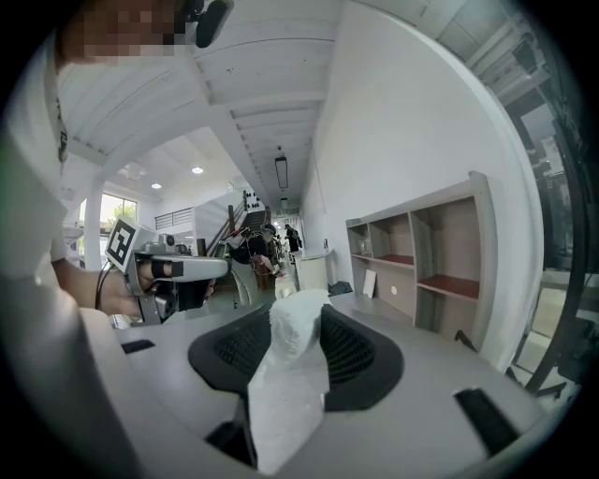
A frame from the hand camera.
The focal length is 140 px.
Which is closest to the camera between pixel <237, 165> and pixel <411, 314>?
pixel <411, 314>
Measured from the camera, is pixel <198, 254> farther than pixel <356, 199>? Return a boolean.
True
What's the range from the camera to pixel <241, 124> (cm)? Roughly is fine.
161
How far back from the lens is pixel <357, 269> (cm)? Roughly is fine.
108
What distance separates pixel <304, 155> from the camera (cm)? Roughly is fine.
270
